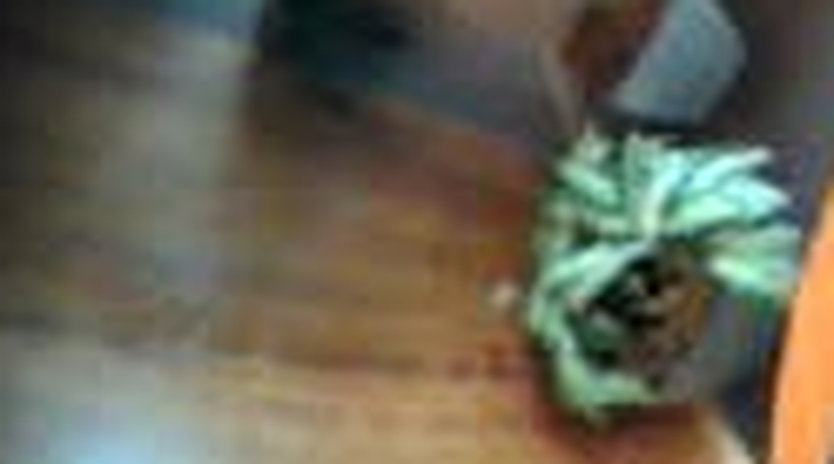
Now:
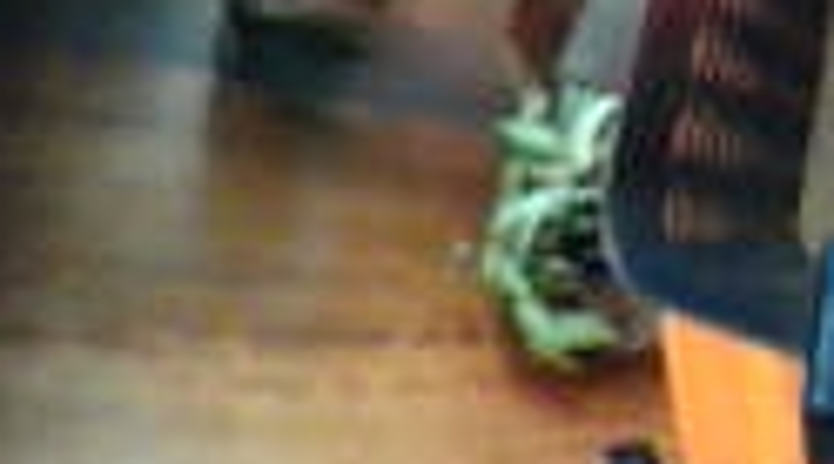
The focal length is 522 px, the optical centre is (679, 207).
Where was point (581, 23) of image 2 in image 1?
[643, 58]
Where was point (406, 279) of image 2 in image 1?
[438, 303]
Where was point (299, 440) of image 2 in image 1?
out of view
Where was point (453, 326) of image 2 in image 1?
[483, 361]
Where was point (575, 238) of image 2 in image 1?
[623, 295]
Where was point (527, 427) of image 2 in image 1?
out of view
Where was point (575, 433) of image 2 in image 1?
out of view
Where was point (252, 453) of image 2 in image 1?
out of view
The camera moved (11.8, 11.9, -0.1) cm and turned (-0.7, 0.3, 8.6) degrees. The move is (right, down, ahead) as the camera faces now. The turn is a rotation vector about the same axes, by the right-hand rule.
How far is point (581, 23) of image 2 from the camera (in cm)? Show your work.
Same point in image 1: (643, 58)
Lens distortion: too large to triangulate
Depth ≈ 150.3 cm
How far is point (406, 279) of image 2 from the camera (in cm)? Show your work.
Same point in image 1: (438, 303)
Lens distortion: too large to triangulate
Depth ≈ 114.2 cm
